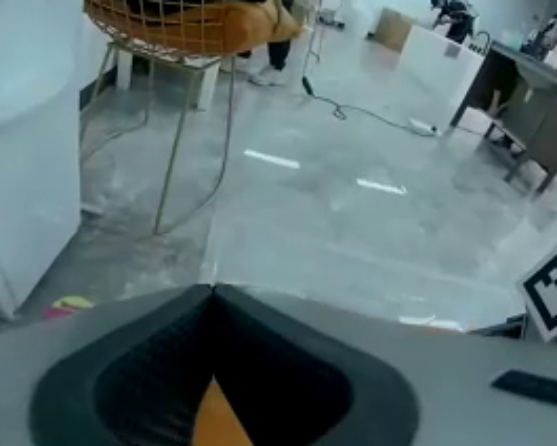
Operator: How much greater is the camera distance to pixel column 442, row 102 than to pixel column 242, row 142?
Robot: 1.70 m
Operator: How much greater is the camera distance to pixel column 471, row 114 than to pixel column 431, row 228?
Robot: 1.25 m
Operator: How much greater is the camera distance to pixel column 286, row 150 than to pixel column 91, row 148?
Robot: 0.41 m
